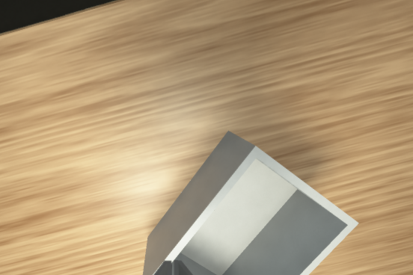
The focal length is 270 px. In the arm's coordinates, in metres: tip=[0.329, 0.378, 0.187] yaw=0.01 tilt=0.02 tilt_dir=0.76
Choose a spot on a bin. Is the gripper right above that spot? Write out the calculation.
Bin: pixel (246, 232)
Where the gripper would land: (169, 191)
Offset right in the picture ≈ 0.081 m
Offset up in the picture ≈ -0.048 m
Picture right, in the arm's axes = (cos(yaw), sin(yaw)) = (cos(0.01), sin(0.01)) = (1.000, 0.010)
Picture up, in the arm's axes = (-sin(yaw), cos(yaw)) = (-0.010, 1.000)
Move = offset right × picture right + offset up × picture up = 0.081 × (1.000, 0.010) + (-0.048) × (-0.010, 1.000) = (0.081, -0.047) m
Target = tip + move = (0.329, 0.378) + (0.081, -0.047) = (0.410, 0.331) m
Distance to move = √(0.081² + (-0.047)²) = 0.094 m
Lined up (within 0.02 m)? 0.094 ≥ 0.02, so no
